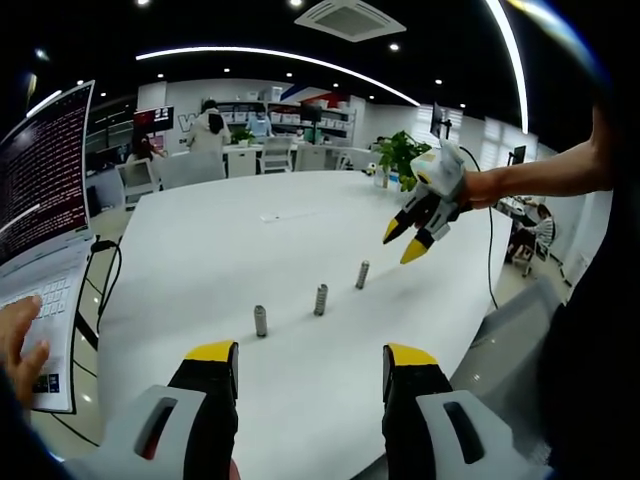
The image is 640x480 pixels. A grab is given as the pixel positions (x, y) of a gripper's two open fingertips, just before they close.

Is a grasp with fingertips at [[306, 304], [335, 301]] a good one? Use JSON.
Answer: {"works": true}

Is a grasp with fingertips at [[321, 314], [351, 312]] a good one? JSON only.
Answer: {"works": false, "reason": "misses"}

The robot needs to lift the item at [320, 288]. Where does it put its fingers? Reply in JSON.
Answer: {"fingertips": [[306, 306], [333, 296]]}

